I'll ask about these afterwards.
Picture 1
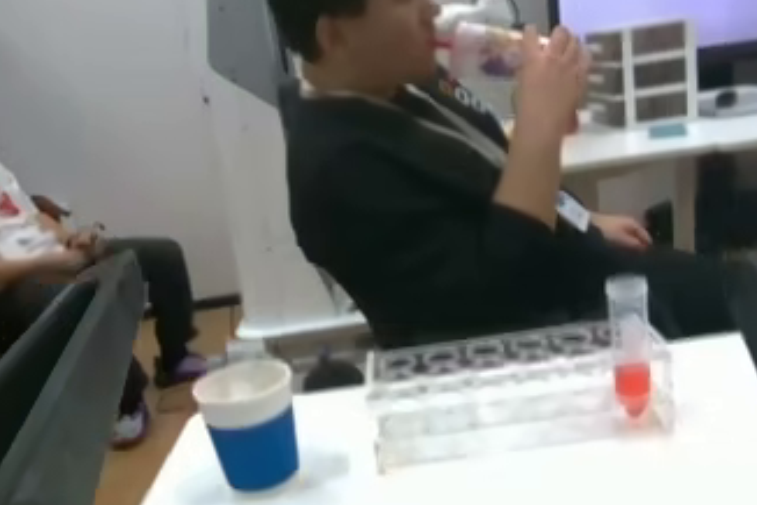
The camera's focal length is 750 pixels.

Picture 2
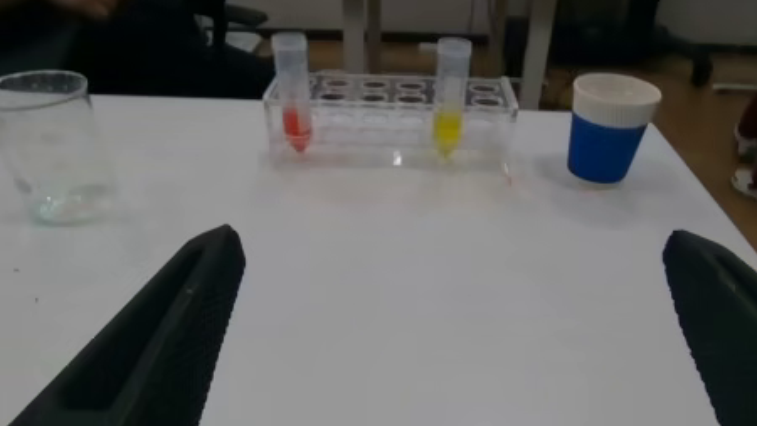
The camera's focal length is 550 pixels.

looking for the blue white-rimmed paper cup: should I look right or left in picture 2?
Right.

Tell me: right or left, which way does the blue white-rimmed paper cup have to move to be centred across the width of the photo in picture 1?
Right.

